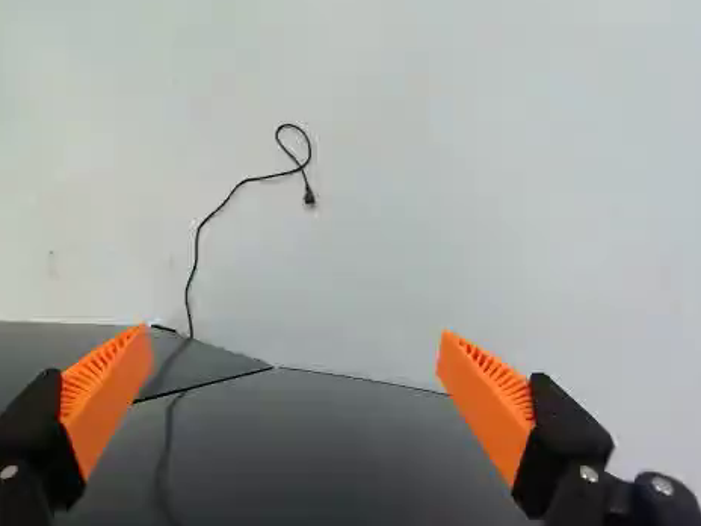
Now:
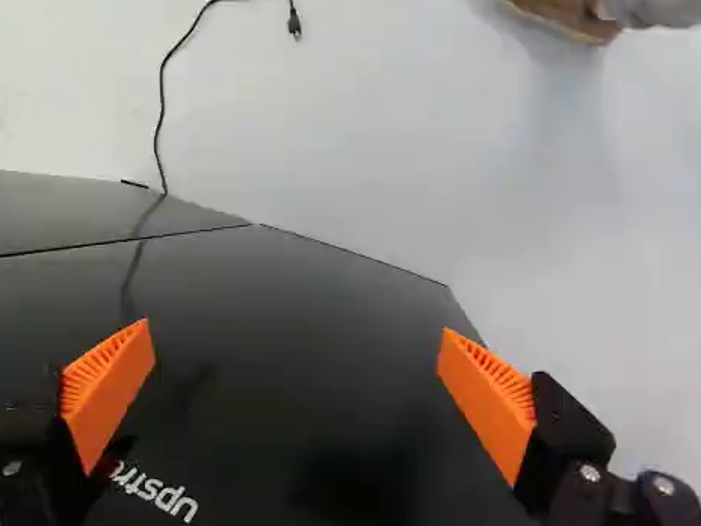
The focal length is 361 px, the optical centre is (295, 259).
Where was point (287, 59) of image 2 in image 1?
[305, 225]
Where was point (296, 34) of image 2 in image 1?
[311, 204]
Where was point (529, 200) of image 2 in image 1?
[536, 341]
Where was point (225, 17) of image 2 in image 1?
[253, 194]
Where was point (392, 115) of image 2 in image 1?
[397, 267]
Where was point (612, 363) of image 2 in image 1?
hidden
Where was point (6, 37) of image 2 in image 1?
[72, 207]
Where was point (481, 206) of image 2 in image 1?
[491, 348]
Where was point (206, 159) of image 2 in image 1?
[232, 306]
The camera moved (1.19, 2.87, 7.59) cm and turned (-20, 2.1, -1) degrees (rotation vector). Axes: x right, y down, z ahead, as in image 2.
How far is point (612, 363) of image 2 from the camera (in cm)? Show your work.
Match in image 1: hidden, so can't triangulate
Depth ≈ 72.5 cm
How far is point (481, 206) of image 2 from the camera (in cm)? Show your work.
Match in image 1: (491, 348)
Lens distortion: small
Without the rotation = (491, 348) rotated by (20, -2.1, 1) degrees = (469, 223)
Parallax in y = 223 - 206 = 17 px
Pixels from centre = 223 - 259 = -36 px
Depth = (focal length × move down - pixels from centre × move ahead) / parallax = (361 × 2.87 - (-36) × 7.59) / 17 = (1036.07 - (-273.24)) / 17 = 1309.31 / 17 = 77.0 cm
